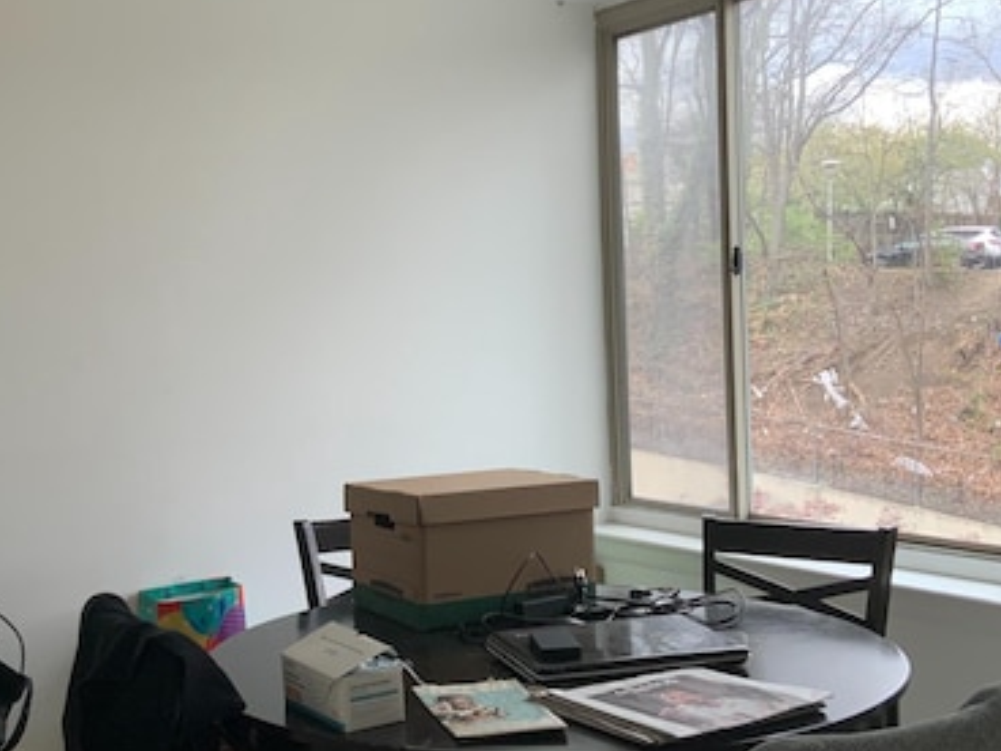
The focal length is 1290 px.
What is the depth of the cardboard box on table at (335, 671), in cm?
194.4
